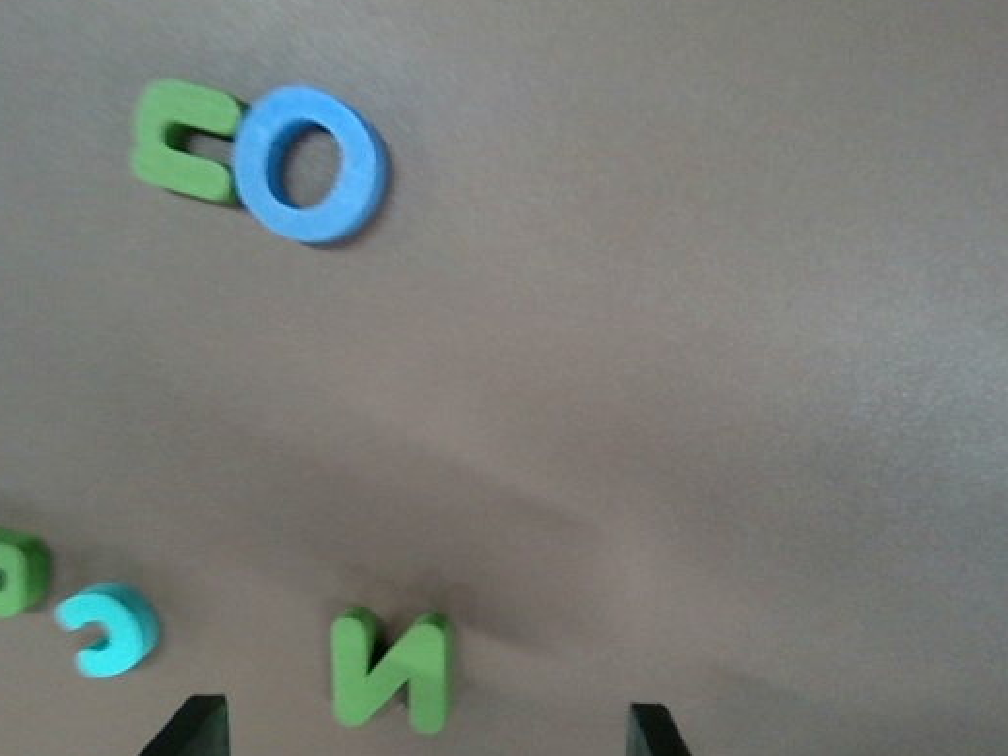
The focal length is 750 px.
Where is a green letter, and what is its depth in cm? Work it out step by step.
Pixel: (175, 142)
Opposite edges: (180, 194), (192, 84)
Apparent size = √((192 - 180)² + (194 - 84)²) = 111 px
Real size ≈ 2.4 cm
Depth = focal length × real size / apparent size = 750 × 2.4 / 111 = 16.2 cm
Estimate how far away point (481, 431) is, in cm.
18.2
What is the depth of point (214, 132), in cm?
16.6
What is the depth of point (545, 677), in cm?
19.6
